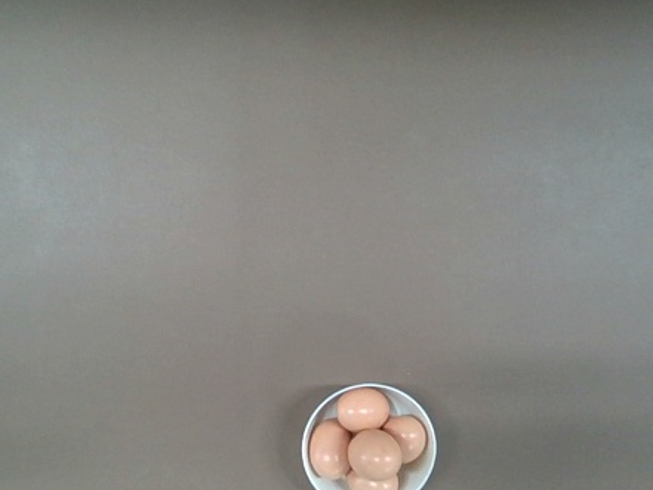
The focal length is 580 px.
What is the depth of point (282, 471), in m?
0.56
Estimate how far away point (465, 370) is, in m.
0.55
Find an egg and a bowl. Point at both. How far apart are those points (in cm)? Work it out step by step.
Egg: at (409, 433), depth ≈ 50.7 cm
Bowl: at (415, 472), depth ≈ 51.7 cm
Difference across the image ≈ 3.9 cm
Depth difference = 51.7 − 50.7 = 1.0 cm
Straight-line distance = √(difference across the image² + depth difference²) = √(3.9² + 1.0²) = 4.0 cm
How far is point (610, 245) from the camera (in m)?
0.54
